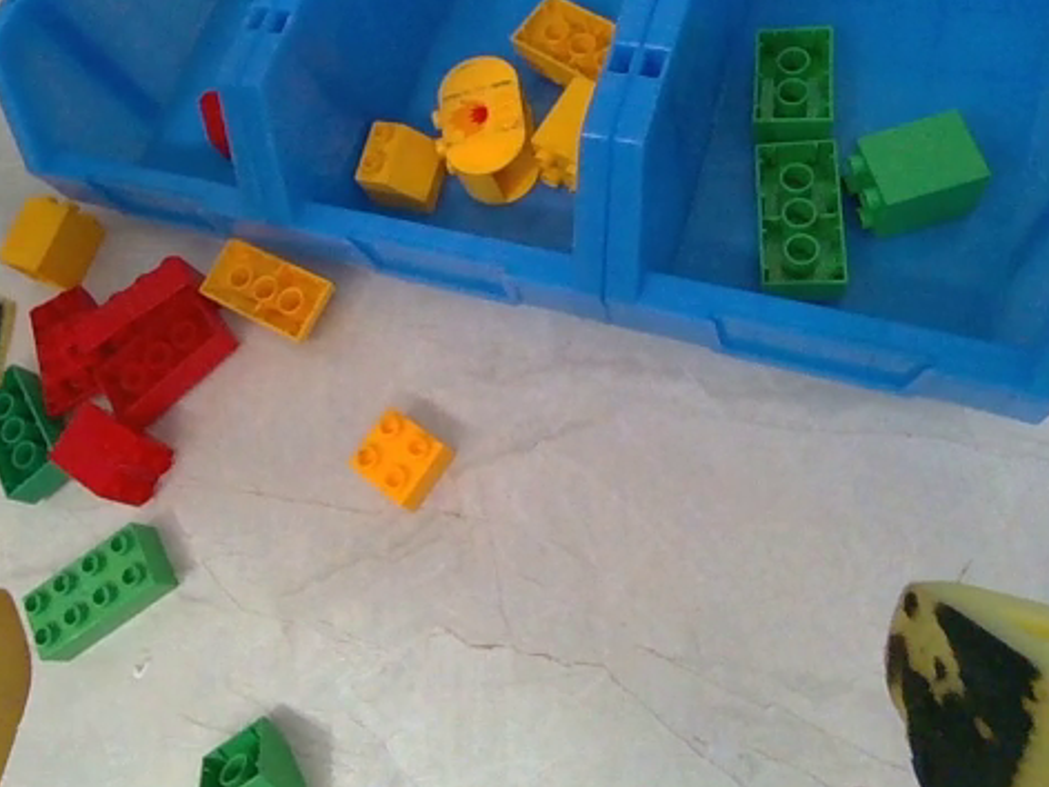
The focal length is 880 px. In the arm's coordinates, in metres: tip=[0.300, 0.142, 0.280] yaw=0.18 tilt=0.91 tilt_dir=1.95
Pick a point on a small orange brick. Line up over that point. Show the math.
Small orange brick: pixel (403, 454)
Going straight down, the gripper lands at: (632, 679)
Gap right in the picture ~ -0.086 m
Gap up in the picture ~ 0.088 m
Picture right, in the arm's axes = (cos(yaw), sin(yaw)) = (cos(0.18), sin(0.18)) = (0.984, 0.179)
Picture up, in the arm's axes = (-sin(yaw), cos(yaw)) = (-0.179, 0.984)
Move = gap right * picture right + gap up * picture up = -0.086 * (0.984, 0.179) + 0.088 * (-0.179, 0.984) = (-0.100, 0.071) m
Goal = tip + move = (0.300, 0.142) + (-0.100, 0.071) = (0.200, 0.213) m
Distance to move = sqrt((-0.100)**2 + 0.071**2) = 0.123 m
Already lined up (within 0.02 m)? 0.123 >= 0.02, so no
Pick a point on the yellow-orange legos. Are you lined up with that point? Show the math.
Yellow-orange legos: pixel (565, 36)
Going straight down, the gripper lands at: (632, 679)
Gap right in the picture ~ -0.003 m
Gap up in the picture ~ 0.282 m
Picture right, in the arm's axes = (cos(yaw), sin(yaw)) = (cos(0.18), sin(0.18)) = (0.984, 0.179)
Picture up, in the arm's axes = (-sin(yaw), cos(yaw)) = (-0.179, 0.984)
Move = gap right * picture right + gap up * picture up = -0.003 * (0.984, 0.179) + 0.282 * (-0.179, 0.984) = (-0.053, 0.277) m
Goal = tip + move = (0.300, 0.142) + (-0.053, 0.277) = (0.247, 0.419) m
Distance to move = sqrt((-0.053)**2 + 0.277**2) = 0.282 m
Lined up (within 0.02 m)? 0.282 >= 0.02, so no
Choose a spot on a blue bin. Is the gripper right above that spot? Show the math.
Blue bin: pixel (854, 352)
Going straight down, the gripper lands at: (632, 679)
Gap right in the picture ~ 0.090 m
Gap up in the picture ~ 0.103 m
Picture right, in the arm's axes = (cos(yaw), sin(yaw)) = (cos(0.18), sin(0.18)) = (0.984, 0.179)
Picture up, in the arm's axes = (-sin(yaw), cos(yaw)) = (-0.179, 0.984)
Move = gap right * picture right + gap up * picture up = 0.090 * (0.984, 0.179) + 0.103 * (-0.179, 0.984) = (0.070, 0.117) m
Goal = tip + move = (0.300, 0.142) + (0.070, 0.117) = (0.370, 0.259) m
Distance to move = sqrt(0.070**2 + 0.117**2) = 0.136 m
Lined up (within 0.02 m)? 0.136 >= 0.02, so no
